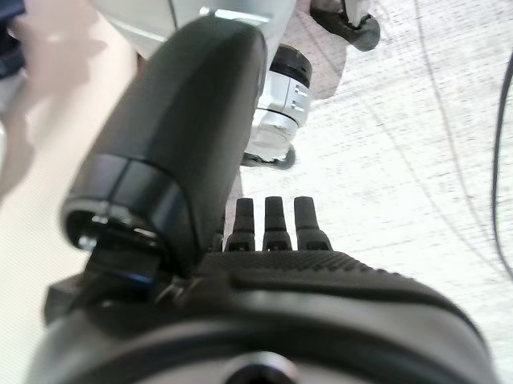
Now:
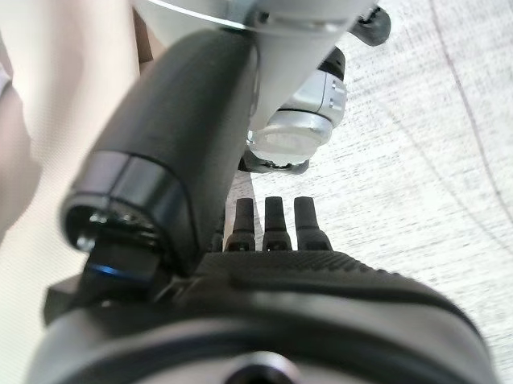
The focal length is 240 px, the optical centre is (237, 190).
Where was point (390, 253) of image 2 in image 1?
[365, 249]
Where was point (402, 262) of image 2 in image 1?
[375, 257]
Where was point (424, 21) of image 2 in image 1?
[412, 29]
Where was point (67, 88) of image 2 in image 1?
[64, 76]
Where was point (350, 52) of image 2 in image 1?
[341, 55]
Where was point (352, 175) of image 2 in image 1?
[335, 173]
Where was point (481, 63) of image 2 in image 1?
[465, 71]
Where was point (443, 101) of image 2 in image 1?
[425, 106]
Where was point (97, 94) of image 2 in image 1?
[93, 83]
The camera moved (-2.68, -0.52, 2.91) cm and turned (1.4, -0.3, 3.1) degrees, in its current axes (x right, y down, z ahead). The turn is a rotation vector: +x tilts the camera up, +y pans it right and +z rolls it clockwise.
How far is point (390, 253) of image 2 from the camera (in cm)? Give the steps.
In image 1: (365, 249)
Lens distortion: small
With the camera's turn undone = (365, 249) rotated by (-1.4, 0.3, -3.1) degrees = (371, 248)
Shift in x = 371 − 390 = -19 px
Pixels from centre = 371 − 237 = 134 px
Depth = (focal length × move right − pixels from centre × move ahead) ÷ shift = (240 × (-2.68) − 134 × 2.91) ÷ (-19) = (-643.2 − 389.94) ÷ (-19) = -1033.14 ÷ (-19) = 54.4 cm
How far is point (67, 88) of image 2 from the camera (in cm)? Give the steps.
In image 1: (64, 76)
Lens distortion: small
With the camera's turn undone = (64, 76) rotated by (-1.4, 0.3, -3.1) degrees = (62, 93)
Shift in x = 62 − 67 = -5 px, too small to triangulate
Estimated depth ≈ 32.1 cm
